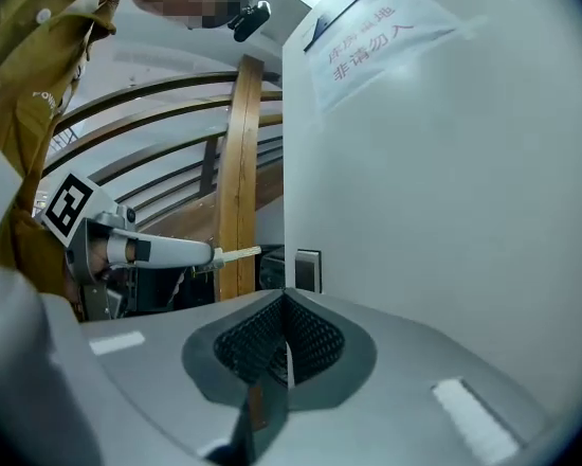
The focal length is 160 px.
Does this frame include the lock plate? Yes.
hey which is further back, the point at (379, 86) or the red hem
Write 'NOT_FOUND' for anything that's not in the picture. NOT_FOUND
